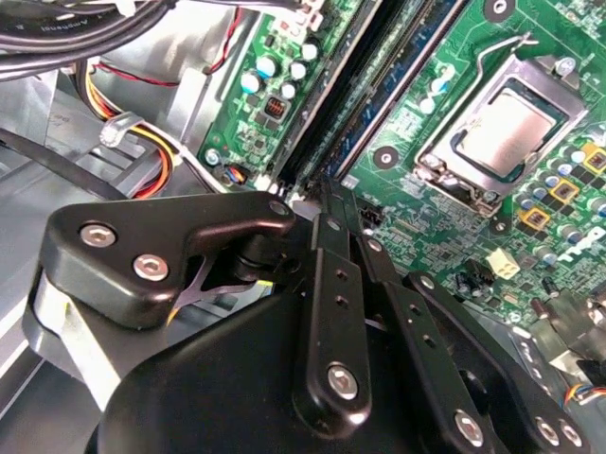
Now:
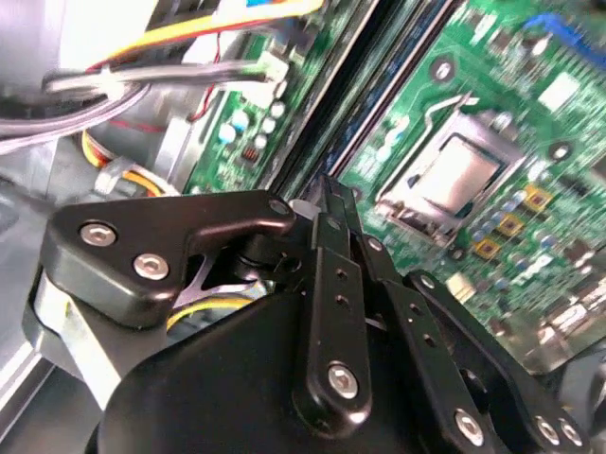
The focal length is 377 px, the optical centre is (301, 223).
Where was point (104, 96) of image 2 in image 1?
[114, 12]
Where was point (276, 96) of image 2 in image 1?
[310, 31]
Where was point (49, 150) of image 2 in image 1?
[48, 90]
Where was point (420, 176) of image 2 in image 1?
[466, 134]
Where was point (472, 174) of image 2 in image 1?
[524, 131]
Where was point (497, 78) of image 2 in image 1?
[563, 12]
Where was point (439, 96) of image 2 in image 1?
[494, 36]
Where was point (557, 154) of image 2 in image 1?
out of view
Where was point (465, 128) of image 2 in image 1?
[519, 77]
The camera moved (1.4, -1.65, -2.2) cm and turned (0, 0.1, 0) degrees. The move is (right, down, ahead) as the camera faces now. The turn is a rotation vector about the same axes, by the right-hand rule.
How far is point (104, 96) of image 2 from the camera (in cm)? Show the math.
Match in image 1: (114, 12)
Lens distortion: small
Corrected for the turn = (114, 12) rotated by (0, -0.1, 0) degrees = (113, 12)
Parallax in y = 12 − 96 = -84 px
Pixels from centre = 12 − 223 = -211 px
Depth = (focal length × move down − pixels from centre × move ahead) ÷ parallax = (377 × (-1.65) − (-211) × (-2.2)) ÷ (-84) = (-622.05 − 464.2) ÷ (-84) = -1086.25 ÷ (-84) = 12.9 cm
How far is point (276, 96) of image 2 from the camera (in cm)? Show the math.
Match in image 1: (310, 31)
Lens distortion: small
Corrected for the turn = (310, 31) rotated by (0, -0.1, 0) degrees = (309, 31)
Parallax in y = 31 − 96 = -65 px
Pixels from centre = 31 − 223 = -192 px
Depth = (focal length × move down − pixels from centre × move ahead) ÷ parallax = (377 × (-1.65) − (-192) × (-2.2)) ÷ (-65) = (-622.05 − 422.4) ÷ (-65) = -1044.45 ÷ (-65) = 16.1 cm
